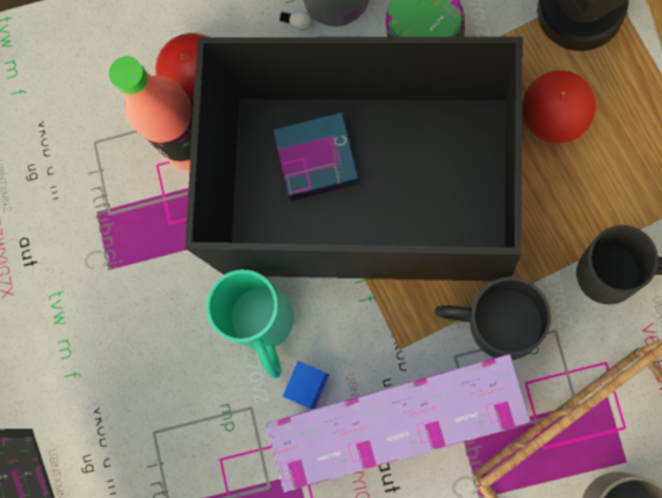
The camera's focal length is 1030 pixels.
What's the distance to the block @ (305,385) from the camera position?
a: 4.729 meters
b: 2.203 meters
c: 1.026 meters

c

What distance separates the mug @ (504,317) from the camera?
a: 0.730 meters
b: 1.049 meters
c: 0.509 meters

b

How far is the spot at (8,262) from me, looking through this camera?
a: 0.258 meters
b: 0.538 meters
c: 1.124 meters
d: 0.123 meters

c

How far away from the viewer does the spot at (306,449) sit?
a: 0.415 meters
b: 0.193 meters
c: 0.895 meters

c

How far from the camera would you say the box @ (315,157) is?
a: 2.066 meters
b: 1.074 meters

b

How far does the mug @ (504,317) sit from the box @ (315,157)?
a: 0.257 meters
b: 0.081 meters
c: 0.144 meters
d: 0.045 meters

a

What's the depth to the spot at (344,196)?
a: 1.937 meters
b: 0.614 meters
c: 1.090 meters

c

